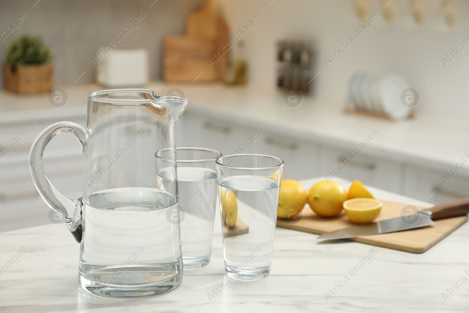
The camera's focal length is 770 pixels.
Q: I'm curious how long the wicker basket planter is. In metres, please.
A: 0.17
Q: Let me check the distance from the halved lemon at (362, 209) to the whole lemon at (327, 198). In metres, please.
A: 0.07
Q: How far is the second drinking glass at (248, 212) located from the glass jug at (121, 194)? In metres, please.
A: 0.16
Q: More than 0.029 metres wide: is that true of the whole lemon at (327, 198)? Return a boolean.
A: True
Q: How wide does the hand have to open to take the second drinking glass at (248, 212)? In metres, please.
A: 0.07
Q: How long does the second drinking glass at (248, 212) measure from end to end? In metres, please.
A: 0.16
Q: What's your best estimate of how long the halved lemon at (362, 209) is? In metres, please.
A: 0.06
